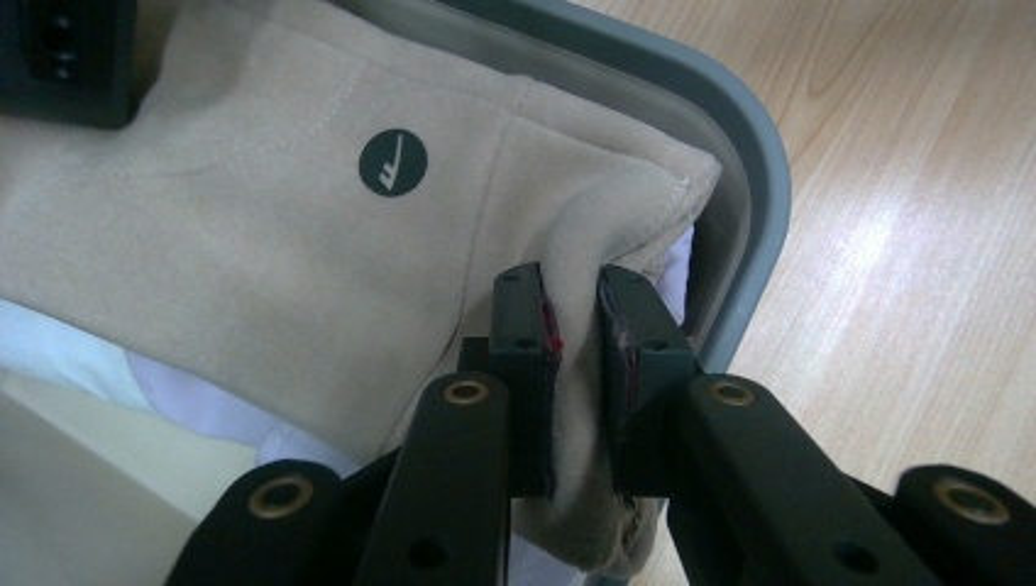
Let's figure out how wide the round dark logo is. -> 0.7 inches.
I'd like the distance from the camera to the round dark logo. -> 5.2 inches.
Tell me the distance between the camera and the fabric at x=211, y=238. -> 5.0 inches.
